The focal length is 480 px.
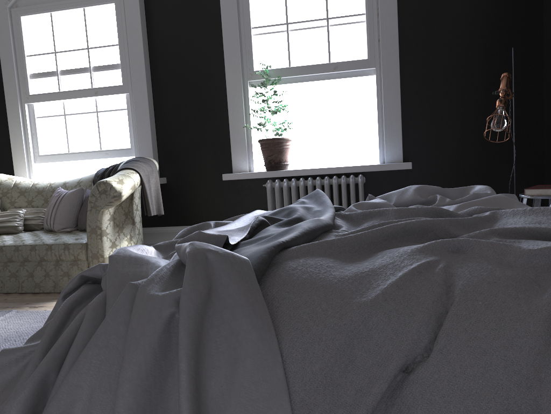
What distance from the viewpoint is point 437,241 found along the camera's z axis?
4.64ft

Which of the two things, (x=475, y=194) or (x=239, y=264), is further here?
(x=475, y=194)

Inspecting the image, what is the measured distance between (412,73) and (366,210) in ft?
10.8

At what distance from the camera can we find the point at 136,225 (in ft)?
15.1

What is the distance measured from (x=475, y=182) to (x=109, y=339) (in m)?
4.58

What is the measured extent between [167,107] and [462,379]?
503cm

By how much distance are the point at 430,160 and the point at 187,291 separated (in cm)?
436

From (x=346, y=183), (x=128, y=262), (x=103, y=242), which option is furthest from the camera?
(x=346, y=183)

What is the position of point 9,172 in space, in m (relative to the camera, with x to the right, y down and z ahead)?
(-3.36, -0.56, 6.02)

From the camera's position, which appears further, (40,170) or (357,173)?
(40,170)

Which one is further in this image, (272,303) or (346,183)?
(346,183)

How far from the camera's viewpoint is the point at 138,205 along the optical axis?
4.67m

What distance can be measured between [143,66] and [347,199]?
273 cm

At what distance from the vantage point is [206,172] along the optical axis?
553 centimetres

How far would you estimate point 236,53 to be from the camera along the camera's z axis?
16.9 ft

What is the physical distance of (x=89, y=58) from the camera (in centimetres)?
554

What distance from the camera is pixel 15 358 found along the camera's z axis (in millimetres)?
1324

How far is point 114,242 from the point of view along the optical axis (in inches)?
165

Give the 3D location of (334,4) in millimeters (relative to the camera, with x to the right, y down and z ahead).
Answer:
(613, -2202, 4964)

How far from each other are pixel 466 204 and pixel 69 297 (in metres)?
1.62

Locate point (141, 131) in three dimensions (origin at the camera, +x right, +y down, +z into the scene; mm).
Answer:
(-1534, -977, 5472)

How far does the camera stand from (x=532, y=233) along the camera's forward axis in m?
1.53

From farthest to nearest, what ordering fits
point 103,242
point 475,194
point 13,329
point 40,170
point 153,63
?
point 40,170 > point 153,63 > point 103,242 > point 13,329 > point 475,194
